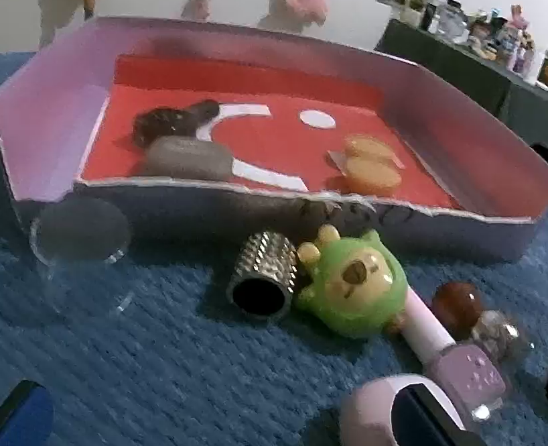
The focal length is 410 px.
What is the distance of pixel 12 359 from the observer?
12.2 cm

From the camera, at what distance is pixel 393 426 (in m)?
0.105

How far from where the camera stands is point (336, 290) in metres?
0.160

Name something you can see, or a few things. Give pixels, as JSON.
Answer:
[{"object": "clear glass", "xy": [82, 256]}]

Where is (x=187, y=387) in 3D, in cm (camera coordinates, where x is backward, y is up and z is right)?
(-13.4, -5.7, -2.9)

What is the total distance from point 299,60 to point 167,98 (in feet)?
0.413

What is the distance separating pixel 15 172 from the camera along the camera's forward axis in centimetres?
15.9

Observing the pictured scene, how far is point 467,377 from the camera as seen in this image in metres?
0.144

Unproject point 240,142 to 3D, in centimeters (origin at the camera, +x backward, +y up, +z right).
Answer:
(-29.5, 5.8, -2.3)

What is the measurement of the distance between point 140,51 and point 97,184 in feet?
0.739

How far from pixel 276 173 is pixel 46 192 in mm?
142

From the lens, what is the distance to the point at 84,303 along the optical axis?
151 mm

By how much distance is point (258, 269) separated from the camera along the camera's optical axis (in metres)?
0.158

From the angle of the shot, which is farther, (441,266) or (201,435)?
(441,266)

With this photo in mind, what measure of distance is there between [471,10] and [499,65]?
405mm

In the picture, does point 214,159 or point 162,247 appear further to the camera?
point 214,159

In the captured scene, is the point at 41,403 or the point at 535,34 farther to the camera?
the point at 535,34

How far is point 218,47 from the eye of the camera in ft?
1.118
